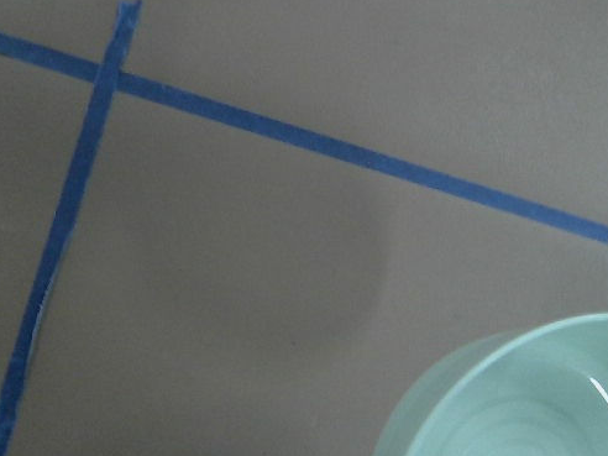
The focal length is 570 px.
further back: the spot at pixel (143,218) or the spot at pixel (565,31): the spot at pixel (565,31)
